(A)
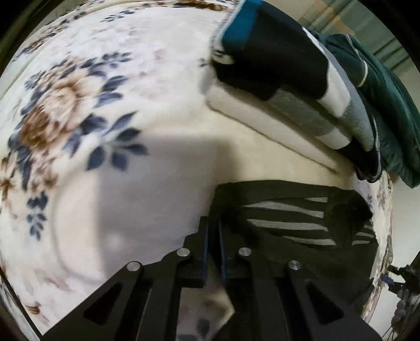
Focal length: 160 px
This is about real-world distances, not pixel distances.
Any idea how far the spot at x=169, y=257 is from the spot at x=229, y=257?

1.2 inches

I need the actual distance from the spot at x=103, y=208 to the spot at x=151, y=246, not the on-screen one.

roughly 1.8 inches

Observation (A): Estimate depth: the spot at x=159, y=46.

The depth is 7.7 inches.

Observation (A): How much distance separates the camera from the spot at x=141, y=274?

2.5 inches, roughly.

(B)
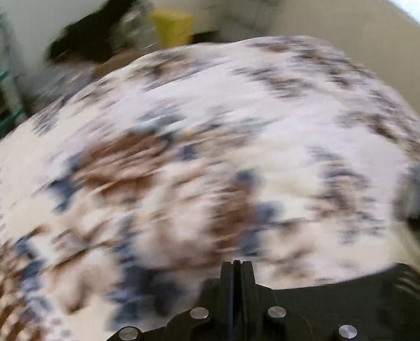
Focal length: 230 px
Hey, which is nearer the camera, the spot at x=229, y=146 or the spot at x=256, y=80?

I'd say the spot at x=229, y=146.

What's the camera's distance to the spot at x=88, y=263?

Roughly 10.8 inches from the viewpoint.

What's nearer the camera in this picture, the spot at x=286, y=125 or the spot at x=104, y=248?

The spot at x=104, y=248 is closest.

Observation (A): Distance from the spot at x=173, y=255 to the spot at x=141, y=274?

0.8 inches or so.

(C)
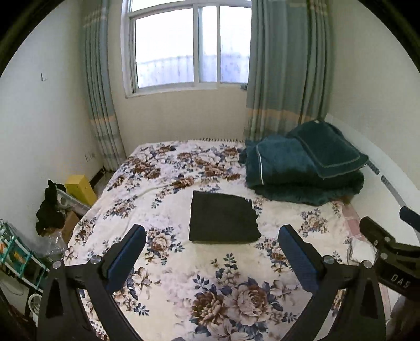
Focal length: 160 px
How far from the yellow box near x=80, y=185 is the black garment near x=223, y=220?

The distance is about 36.4 inches.

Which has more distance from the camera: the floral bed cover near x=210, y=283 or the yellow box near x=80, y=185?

I'd go with the yellow box.

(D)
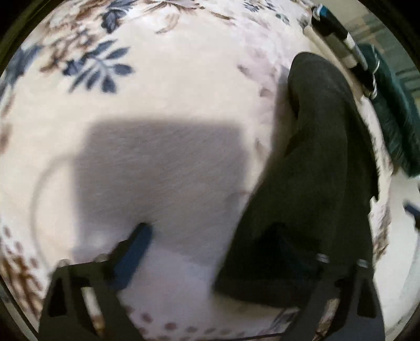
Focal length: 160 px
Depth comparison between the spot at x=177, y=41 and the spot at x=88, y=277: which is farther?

The spot at x=177, y=41 is the more distant one.

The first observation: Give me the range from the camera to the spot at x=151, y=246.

4.2 inches, roughly.

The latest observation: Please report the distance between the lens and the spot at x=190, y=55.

4.6 inches, roughly.

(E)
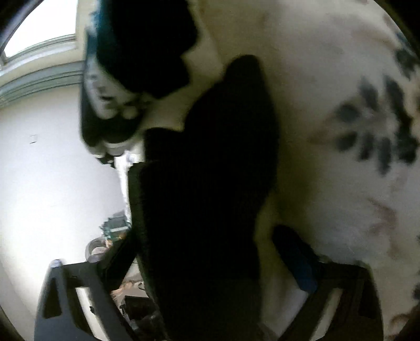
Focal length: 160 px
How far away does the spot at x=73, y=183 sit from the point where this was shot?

It's roughly 50.2 inches from the lens.

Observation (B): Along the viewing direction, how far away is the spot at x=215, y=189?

That's 15.2 inches.

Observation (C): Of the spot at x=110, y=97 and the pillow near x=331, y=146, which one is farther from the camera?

The farther one is the spot at x=110, y=97.

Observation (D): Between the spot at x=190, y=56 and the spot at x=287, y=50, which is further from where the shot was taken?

The spot at x=287, y=50 is the farther one.

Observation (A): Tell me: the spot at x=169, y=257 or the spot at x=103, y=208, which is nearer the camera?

The spot at x=169, y=257 is nearer the lens.

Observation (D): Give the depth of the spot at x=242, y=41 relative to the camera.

5.4 inches, roughly.

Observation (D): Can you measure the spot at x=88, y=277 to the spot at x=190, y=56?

roughly 7.0 inches

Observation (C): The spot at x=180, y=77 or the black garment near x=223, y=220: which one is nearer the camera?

The black garment near x=223, y=220 is closest.

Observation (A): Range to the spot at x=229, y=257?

Looks like 3.0 inches.

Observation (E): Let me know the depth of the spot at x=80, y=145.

I'd say 53.4 inches.

